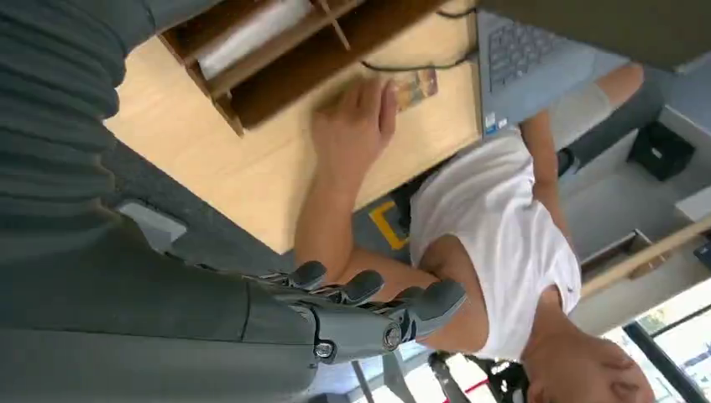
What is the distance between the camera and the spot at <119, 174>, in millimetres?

1232 mm.

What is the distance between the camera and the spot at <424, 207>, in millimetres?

806 mm.

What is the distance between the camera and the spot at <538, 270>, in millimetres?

716 mm.

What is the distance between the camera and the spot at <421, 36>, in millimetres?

422 mm.

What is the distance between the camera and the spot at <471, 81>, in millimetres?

516 mm.

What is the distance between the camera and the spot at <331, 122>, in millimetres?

435 mm.

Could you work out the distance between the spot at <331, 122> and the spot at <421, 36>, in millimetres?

144 mm.

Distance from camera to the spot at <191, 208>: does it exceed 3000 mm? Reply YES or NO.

NO.

